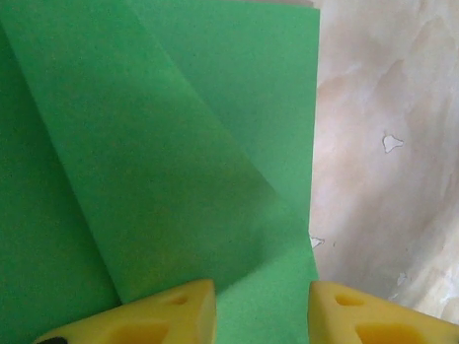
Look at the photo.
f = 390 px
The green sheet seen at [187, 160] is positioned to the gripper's left.
